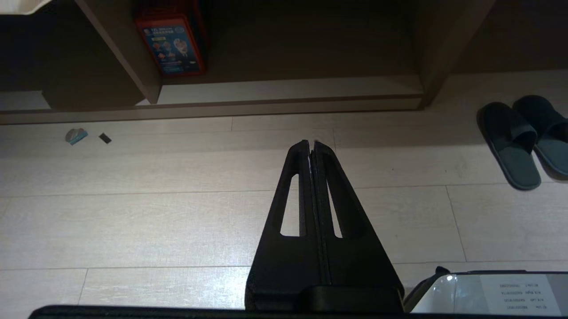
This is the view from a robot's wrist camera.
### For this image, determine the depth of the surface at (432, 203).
29.5 in

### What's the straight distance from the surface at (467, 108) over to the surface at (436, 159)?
8.4 in

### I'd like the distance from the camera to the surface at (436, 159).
31.8 in

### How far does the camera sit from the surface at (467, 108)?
34.5 in

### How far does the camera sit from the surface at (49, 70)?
36.5 in

